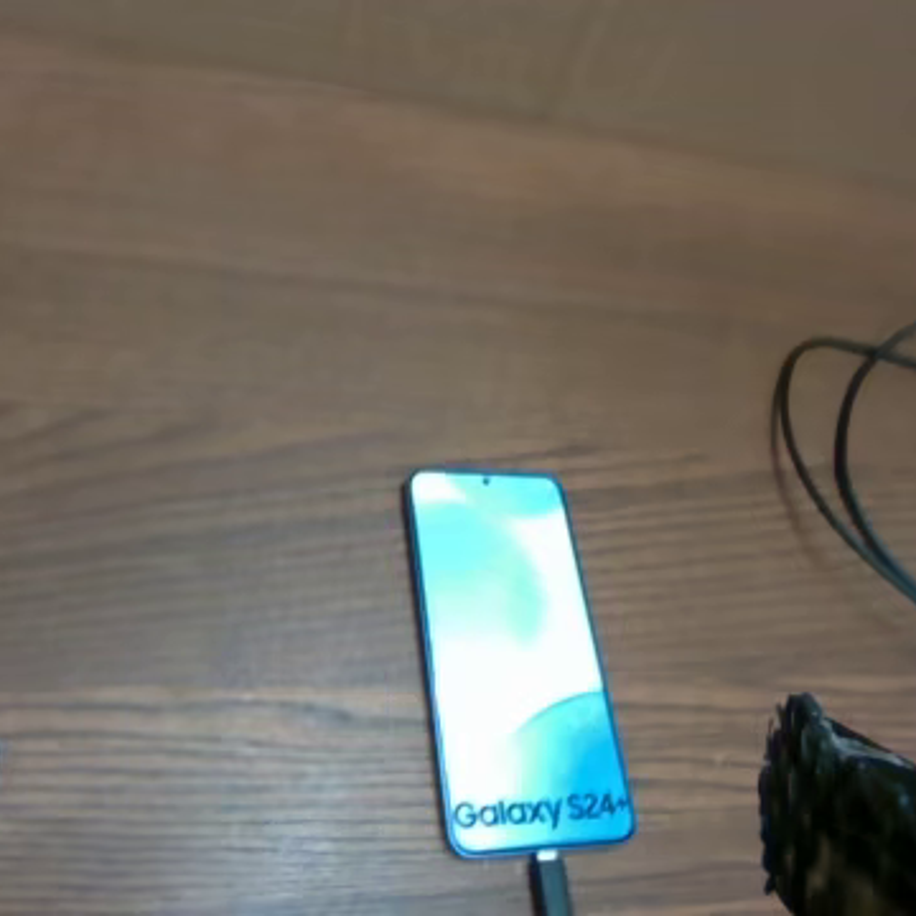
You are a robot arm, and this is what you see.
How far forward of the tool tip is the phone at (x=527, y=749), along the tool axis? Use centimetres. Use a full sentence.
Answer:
The remaining forward travel before the fingers are even with the phone at (x=527, y=749) is 16.3 cm.
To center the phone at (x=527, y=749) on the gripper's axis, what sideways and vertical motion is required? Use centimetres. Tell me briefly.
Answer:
The gripper should go 5.4 cm right and 16.5 cm down.
